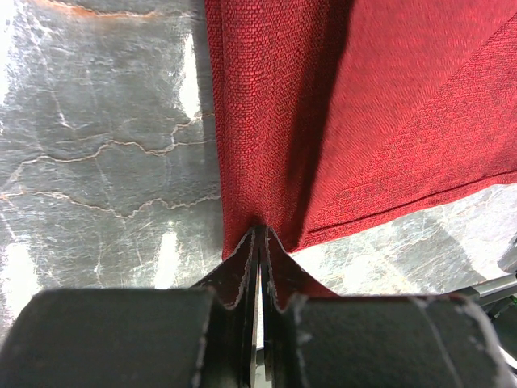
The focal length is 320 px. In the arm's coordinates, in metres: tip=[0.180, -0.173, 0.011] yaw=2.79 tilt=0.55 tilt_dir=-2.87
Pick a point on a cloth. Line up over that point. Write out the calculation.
Cloth: at (388, 121)
Spot straight below the gripper: (254, 227)
Gap right in the picture ≈ 0.066 m
Gap up in the picture ≈ 0.046 m
Picture right, in the arm's axes = (cos(yaw), sin(yaw)) = (cos(2.79), sin(2.79)) = (-0.939, 0.344)
Picture up, in the arm's axes = (-sin(yaw), cos(yaw)) = (-0.344, -0.939)
Move = gap right · picture right + gap up · picture up = 0.066 · (-0.939, 0.344) + 0.046 · (-0.344, -0.939) = (-0.078, -0.020) m
New position = tip + move = (0.180, -0.173) + (-0.078, -0.020) = (0.102, -0.193) m
Length of the move = √((-0.078)² + (-0.020)²) = 0.081 m
Lined up before the move (within 0.02 m)? 0.081 ≥ 0.02, so no
